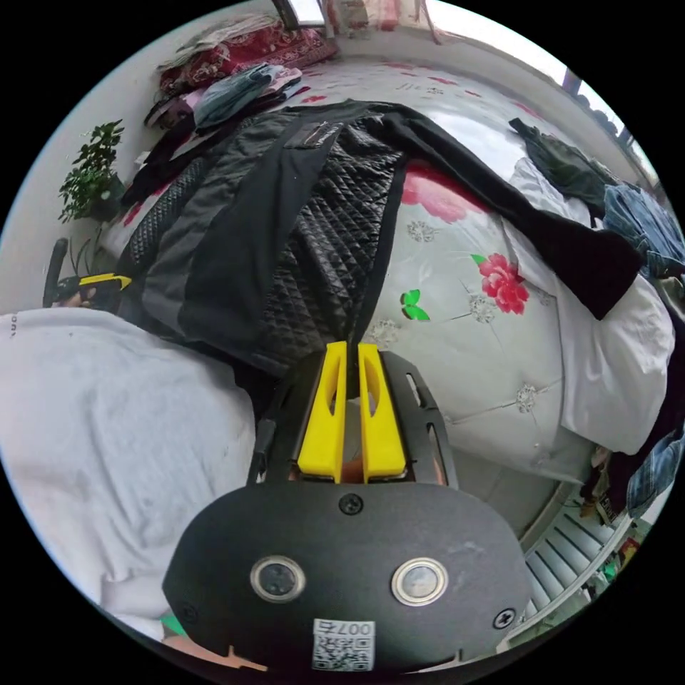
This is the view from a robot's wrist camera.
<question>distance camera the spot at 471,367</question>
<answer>About 25.1 centimeters.</answer>
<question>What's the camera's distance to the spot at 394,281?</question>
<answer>About 27.6 centimeters.</answer>
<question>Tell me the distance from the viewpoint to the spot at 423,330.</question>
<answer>About 26.3 centimeters.</answer>
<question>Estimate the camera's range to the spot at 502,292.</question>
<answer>About 25.4 centimeters.</answer>
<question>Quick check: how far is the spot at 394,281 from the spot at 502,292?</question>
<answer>About 18.4 centimeters.</answer>
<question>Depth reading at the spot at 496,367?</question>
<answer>About 24.5 centimeters.</answer>
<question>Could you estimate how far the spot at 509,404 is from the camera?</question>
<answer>About 23.8 centimeters.</answer>
